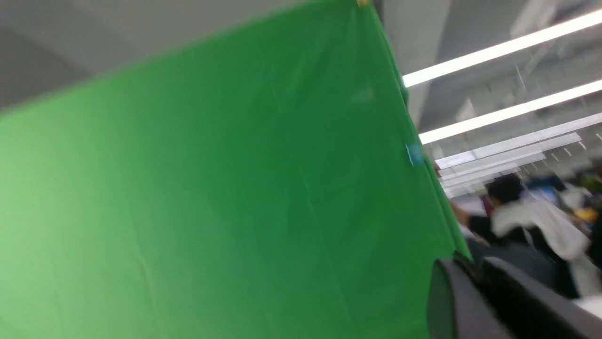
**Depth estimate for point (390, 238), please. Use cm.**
Estimated at 69.6 cm.

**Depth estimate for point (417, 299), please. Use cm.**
It's about 67.3 cm away.

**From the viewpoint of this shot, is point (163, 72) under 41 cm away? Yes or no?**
No.

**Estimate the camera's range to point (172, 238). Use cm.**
Approximately 77.4 cm.

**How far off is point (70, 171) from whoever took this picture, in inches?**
It's roughly 33.1 in from the lens.

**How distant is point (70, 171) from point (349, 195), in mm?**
Around 551 mm.

